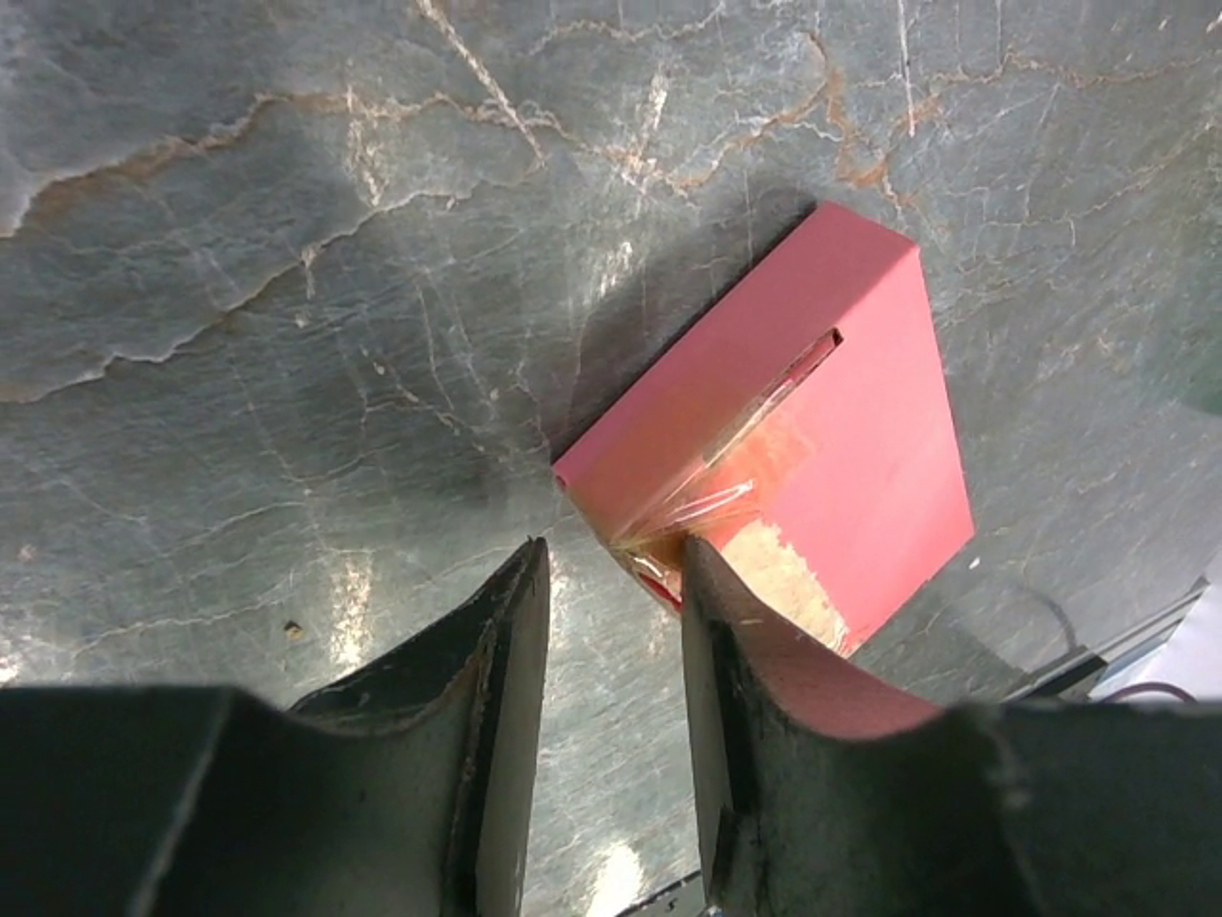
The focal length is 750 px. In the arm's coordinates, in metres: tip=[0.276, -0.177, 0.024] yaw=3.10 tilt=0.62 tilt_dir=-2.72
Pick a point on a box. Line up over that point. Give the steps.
Box: at (787, 438)
Going straight down, the gripper lands at: (610, 558)
Error right in the image ~ 0.036 m
Error up in the image ~ 0.020 m
Image right, in the arm's axes = (cos(yaw), sin(yaw)) = (cos(3.10), sin(3.10)) = (-0.999, 0.042)
Image up, in the arm's axes = (-sin(yaw), cos(yaw)) = (-0.042, -0.999)
Move = error right * image right + error up * image up = 0.036 * (-0.999, 0.042) + 0.020 * (-0.042, -0.999) = (-0.037, -0.018) m
Goal = tip + move = (0.276, -0.177) + (-0.037, -0.018) = (0.239, -0.195) m
Distance to move = sqrt((-0.037)**2 + (-0.018)**2) = 0.041 m
Already lined up (within 0.02 m)? 0.041 >= 0.02, so no
